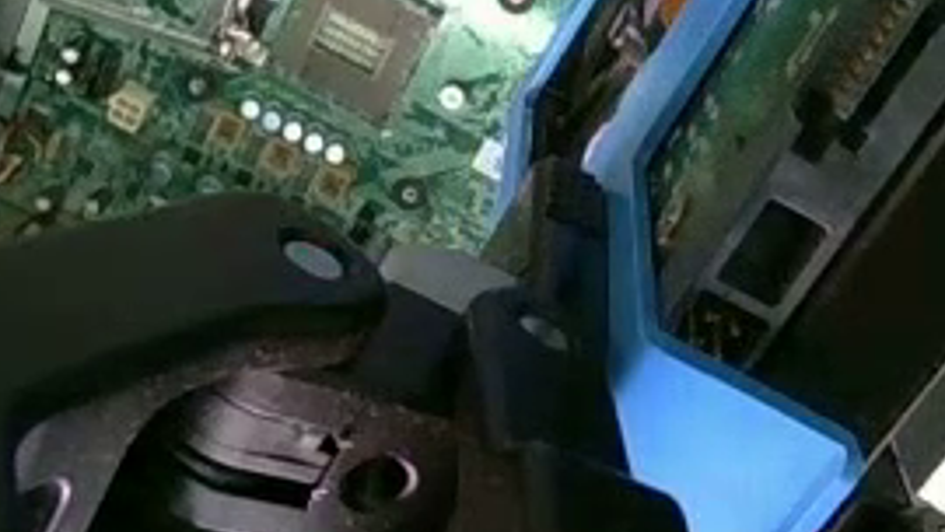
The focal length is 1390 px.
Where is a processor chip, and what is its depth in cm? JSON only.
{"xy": [351, 47], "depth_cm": 43.1}
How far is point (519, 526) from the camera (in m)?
0.092
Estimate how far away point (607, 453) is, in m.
0.108
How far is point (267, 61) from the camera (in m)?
0.433
